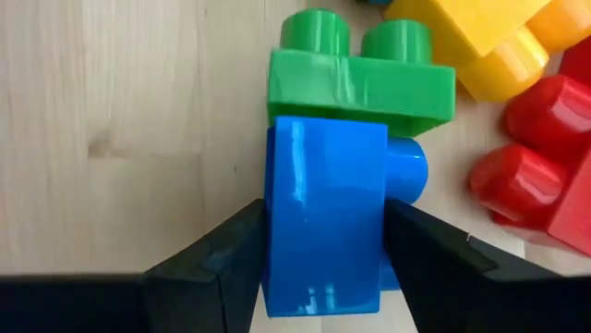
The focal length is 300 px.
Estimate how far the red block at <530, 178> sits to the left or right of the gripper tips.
Right: 74 mm.
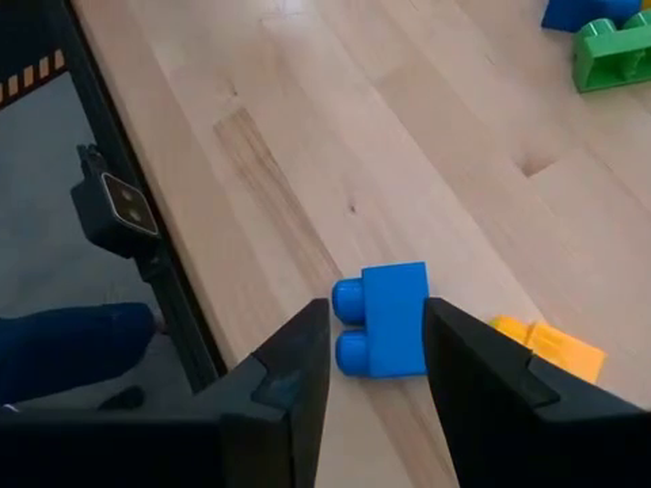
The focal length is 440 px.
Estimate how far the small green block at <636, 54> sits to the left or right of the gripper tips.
Right: 180 mm.
